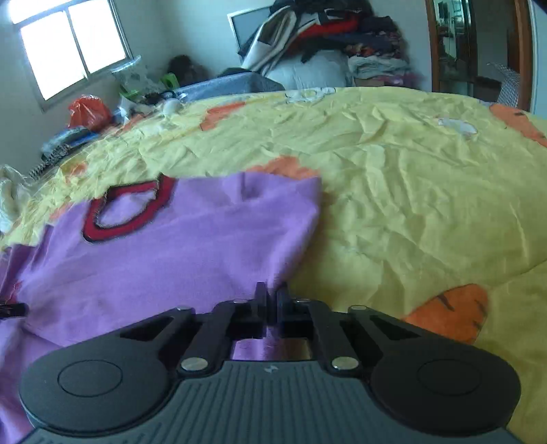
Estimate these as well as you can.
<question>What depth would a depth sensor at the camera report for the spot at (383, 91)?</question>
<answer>Approx. 0.40 m.</answer>
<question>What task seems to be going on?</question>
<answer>Folding a garment.</answer>
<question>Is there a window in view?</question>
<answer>Yes, there is a window at the upper left.</answer>
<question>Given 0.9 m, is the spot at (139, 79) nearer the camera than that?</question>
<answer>Nope.</answer>
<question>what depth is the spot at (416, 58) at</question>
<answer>Approx. 1.49 m.</answer>
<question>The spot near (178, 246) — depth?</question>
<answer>Approx. 0.21 m.</answer>
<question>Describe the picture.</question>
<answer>A black gripper is at a purple garment with a dark red neckline, partly folded on a yellow sheet with orange patterns, with a pile of clothes and some plastic bags in the background.</answer>
